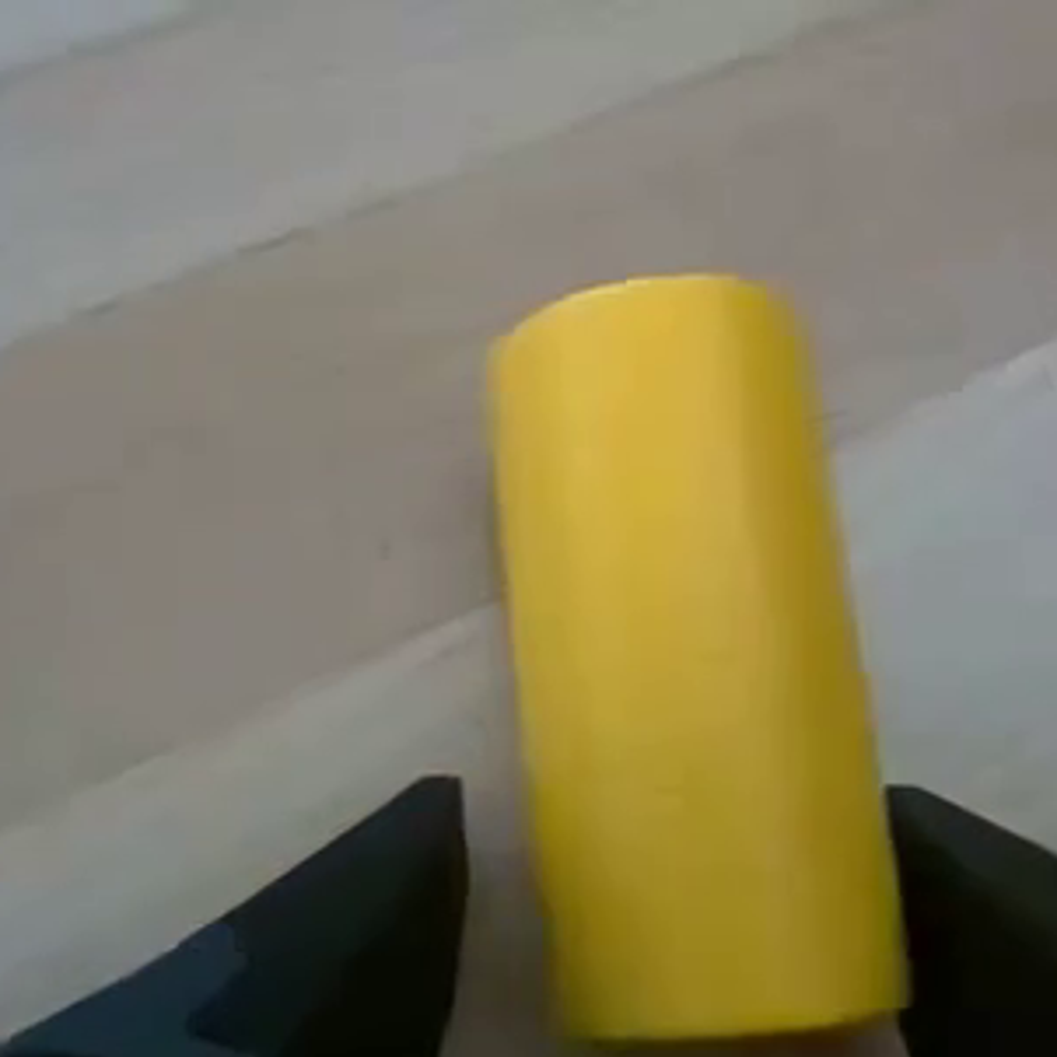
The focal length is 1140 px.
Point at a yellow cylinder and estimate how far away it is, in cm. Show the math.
Location: (691, 670)
Edges: (629, 281), (739, 1032)
Size in the image = √((739 − 629)² + (1032 − 281)²) = 759 px
True size ≈ 5.7 cm
Depth = focal length × true size / size in the image = 1140 × 5.7 / 759 = 8.6 cm
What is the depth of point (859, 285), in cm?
12.4
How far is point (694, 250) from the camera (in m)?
0.124
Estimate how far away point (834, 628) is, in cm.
8.6
